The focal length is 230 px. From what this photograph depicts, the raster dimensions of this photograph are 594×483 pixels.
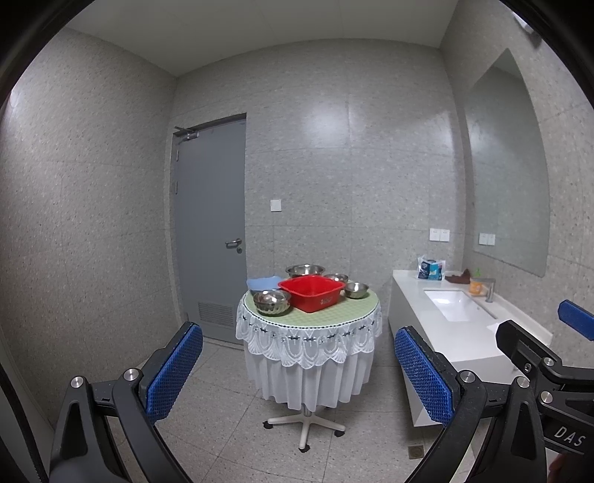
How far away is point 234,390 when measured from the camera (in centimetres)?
144.9

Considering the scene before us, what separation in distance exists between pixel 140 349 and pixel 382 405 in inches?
85.29

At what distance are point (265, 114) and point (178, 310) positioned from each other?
2.207 metres

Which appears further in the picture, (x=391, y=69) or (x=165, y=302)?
(x=165, y=302)

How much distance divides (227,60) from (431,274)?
2.783 m

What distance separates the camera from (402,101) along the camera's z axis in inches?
59.04

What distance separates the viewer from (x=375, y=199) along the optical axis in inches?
67.43

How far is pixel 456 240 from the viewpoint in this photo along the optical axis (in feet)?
5.268

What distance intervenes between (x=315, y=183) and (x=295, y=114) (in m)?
0.642

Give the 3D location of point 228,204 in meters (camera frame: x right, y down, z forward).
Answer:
(-0.619, -0.451, 2.021)

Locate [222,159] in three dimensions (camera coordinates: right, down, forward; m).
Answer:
(-0.680, -0.882, 1.958)

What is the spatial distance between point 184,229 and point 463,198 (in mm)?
2637

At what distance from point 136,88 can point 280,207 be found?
1.872 metres

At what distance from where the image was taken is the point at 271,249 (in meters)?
1.954

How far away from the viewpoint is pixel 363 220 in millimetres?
1760

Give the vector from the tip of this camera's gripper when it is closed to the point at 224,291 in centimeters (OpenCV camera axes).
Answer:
(-71.3, 33.6, 207.5)

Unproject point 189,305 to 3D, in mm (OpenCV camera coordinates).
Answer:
(-1173, 565, 2333)

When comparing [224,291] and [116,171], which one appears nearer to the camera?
[116,171]

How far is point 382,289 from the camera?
181.9 cm

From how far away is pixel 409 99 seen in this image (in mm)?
1483

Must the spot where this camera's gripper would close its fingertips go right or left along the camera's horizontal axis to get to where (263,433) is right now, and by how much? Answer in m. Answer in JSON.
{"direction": "left", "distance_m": 0.196}

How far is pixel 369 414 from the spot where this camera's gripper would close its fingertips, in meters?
1.555

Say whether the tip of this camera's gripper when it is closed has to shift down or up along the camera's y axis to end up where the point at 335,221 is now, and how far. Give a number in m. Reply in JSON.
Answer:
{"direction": "up", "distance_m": 0.297}

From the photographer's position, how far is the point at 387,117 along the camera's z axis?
1.562 meters
